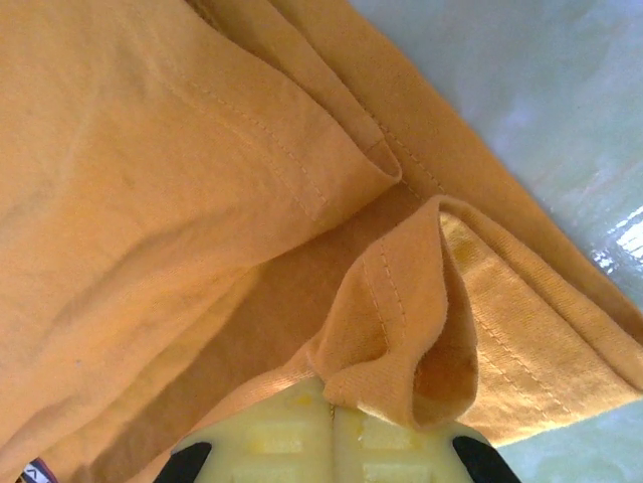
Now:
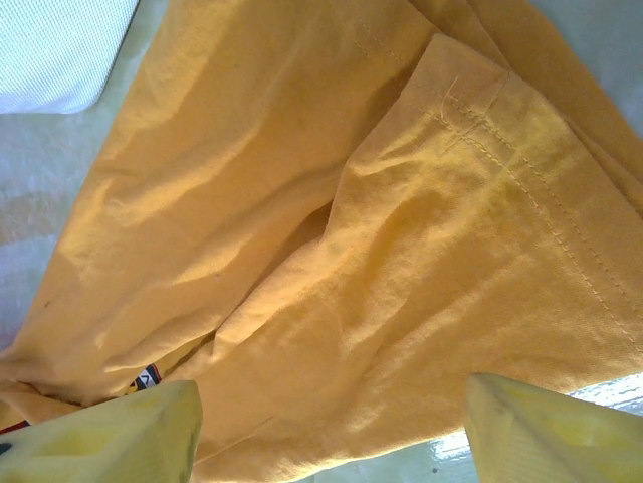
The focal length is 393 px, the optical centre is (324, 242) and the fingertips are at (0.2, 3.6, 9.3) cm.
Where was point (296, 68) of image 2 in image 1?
[102, 118]
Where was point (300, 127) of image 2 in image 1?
[128, 187]
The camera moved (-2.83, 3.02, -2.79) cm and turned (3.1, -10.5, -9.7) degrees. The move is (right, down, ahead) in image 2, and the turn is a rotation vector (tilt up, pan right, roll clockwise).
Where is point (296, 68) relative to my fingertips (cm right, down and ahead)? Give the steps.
Match in image 1: (102, 118)
Lens distortion: small
Without the rotation = (102, 118) rotated by (-3.1, 10.5, 9.7) degrees = (211, 123)
Parallax in x = 211 - 296 = -85 px
Pixels from centre = 211 - 324 = -113 px
Depth = (focal length × move right - pixels from centre × move ahead) / parallax = (393 × (-2.83) - (-113) × (-2.79)) / (-85) = (-1112.19 - 315.27) / (-85) = -1427.46 / (-85) = 16.8 cm
Right of the camera = (x - centre x) × depth / focal length = (296 - 324) × 16.8 / 393 = -1.2 cm
Down from the camera = (y - centre y) × depth / focal length = (68 - 242) × 16.8 / 393 = -7.4 cm
Offset = (right, down, depth) - fingertips = (-1.2, -7.4, 16.8) - (0.2, 3.6, 9.3) = (-1.4, -11.0, 7.5) cm
Would closing now pinch that exact spot? no
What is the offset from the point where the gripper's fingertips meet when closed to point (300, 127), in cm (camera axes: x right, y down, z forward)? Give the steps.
Match in image 1: (128, 187)
Lens distortion: small
Without the rotation = (128, 187) rotated by (-3.1, 10.5, 9.7) degrees = (221, 187)
Parallax in x = 221 - 300 = -79 px
Pixels from centre = 221 - 324 = -103 px
Depth = (focal length × move right - pixels from centre × move ahead) / parallax = (393 × (-2.83) - (-103) × (-2.79)) / (-79) = (-1112.19 - 287.37) / (-79) = -1399.56 / (-79) = 17.7 cm
Right of the camera = (x - centre x) × depth / focal length = (300 - 324) × 17.7 / 393 = -1.1 cm
Down from the camera = (y - centre y) × depth / focal length = (127 - 242) × 17.7 / 393 = -5.2 cm
Offset = (right, down, depth) - fingertips = (-1.1, -5.2, 17.7) - (0.2, 3.6, 9.3) = (-1.3, -8.8, 8.4) cm
Would closing now pinch that exact spot? no
